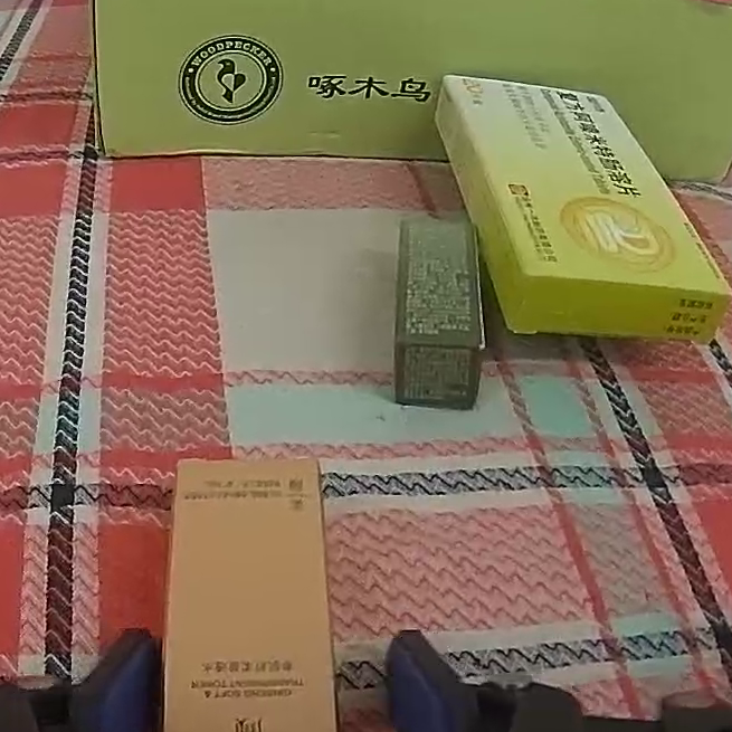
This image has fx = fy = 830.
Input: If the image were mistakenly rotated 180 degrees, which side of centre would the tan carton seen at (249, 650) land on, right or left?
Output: Right
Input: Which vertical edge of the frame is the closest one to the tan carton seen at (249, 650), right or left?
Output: Left
